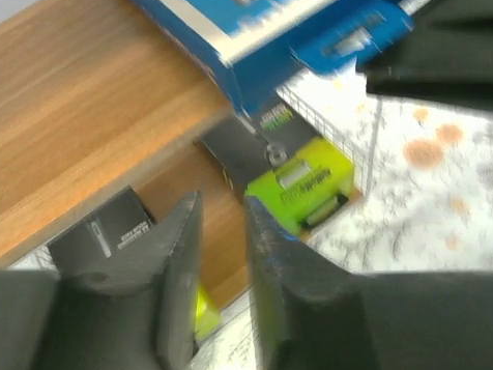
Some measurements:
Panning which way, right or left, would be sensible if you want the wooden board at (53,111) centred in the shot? Left.
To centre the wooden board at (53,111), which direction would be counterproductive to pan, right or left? Right.
